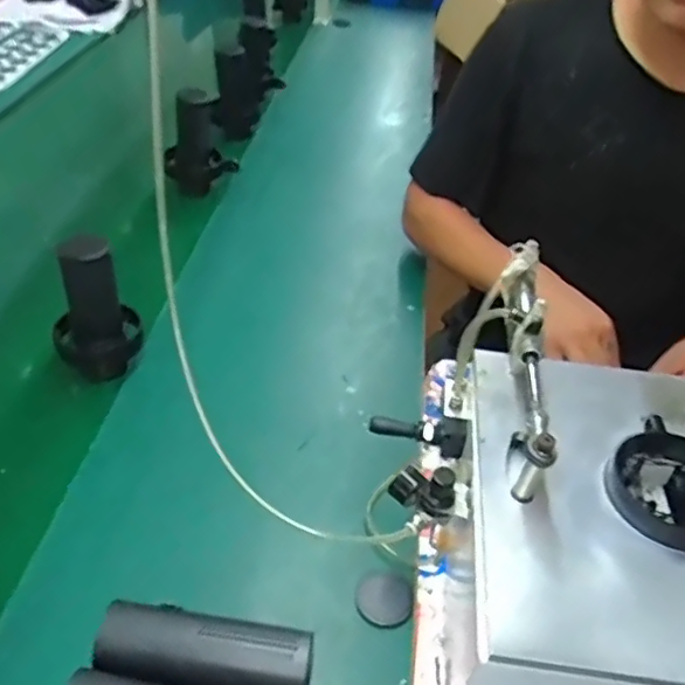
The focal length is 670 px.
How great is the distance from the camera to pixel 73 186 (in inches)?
58.28

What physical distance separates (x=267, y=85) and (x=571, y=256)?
77.6 centimetres

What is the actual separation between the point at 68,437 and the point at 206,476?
0.765 feet

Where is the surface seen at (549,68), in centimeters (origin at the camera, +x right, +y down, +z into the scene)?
(25.3, -33.4, 81.8)

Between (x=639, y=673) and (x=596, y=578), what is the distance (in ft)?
0.22

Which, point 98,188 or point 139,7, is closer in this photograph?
point 98,188

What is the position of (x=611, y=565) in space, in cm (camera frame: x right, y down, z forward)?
(19.6, 16.2, 48.7)

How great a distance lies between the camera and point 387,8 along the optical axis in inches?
80.24

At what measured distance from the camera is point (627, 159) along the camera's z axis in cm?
84.0

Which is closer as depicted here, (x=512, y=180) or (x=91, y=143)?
(x=512, y=180)

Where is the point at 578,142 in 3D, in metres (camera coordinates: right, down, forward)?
(0.293, -0.249, 0.835)

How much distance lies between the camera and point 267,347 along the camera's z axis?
2.864ft

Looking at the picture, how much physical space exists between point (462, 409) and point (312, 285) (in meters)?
0.39

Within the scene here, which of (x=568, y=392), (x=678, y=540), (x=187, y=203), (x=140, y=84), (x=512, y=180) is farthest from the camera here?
(x=140, y=84)

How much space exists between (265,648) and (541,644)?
20.7 centimetres

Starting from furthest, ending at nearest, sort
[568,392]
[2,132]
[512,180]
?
[2,132], [512,180], [568,392]

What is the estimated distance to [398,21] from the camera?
200.6cm

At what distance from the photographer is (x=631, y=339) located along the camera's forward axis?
1264 mm

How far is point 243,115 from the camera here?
1.36 meters

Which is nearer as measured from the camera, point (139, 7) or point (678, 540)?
point (678, 540)

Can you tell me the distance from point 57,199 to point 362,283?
87.4 cm

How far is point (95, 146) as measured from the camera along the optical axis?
4.733ft

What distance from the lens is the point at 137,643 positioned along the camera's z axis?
51.5cm
